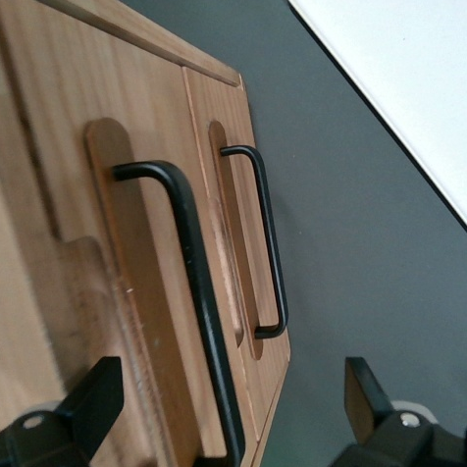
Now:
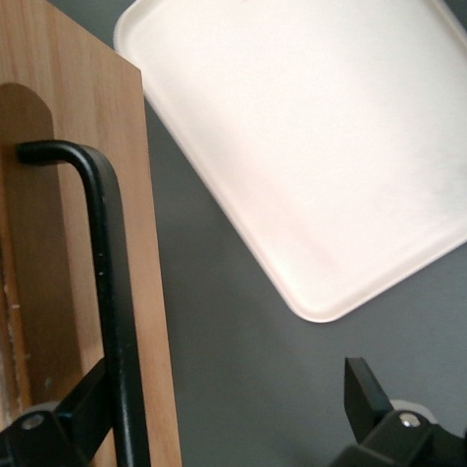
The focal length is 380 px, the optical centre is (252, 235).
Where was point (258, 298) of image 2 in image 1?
[443, 239]
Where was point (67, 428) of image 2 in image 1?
on the gripper
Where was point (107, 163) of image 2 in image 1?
moved
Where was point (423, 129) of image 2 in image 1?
out of view
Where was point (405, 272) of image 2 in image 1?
out of view
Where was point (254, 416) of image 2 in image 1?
[436, 351]
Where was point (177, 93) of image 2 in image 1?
[351, 31]
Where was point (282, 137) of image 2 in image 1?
out of view
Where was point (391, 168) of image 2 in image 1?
out of view
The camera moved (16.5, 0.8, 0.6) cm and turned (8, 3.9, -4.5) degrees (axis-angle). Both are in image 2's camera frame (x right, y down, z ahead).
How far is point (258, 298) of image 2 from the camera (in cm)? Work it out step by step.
In image 1: (443, 239)
Lens distortion: small
Without the rotation = (443, 239) rotated by (-8, -3.9, 4.5) degrees = (411, 305)
Parallax in x = 411 - 258 = 153 px
Pixels from centre = 411 - 252 = 159 px
Depth = (focal length * move right - pixels from centre * move ahead) / parallax = (380 * 16.5 - 159 * 0.6) / 153 = (6270 - 95.4) / 153 = 6174.6 / 153 = 40.4 cm
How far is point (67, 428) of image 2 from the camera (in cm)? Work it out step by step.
In image 1: it moves with the camera, so can't triangulate
Depth by eye ≈ 10.3 cm
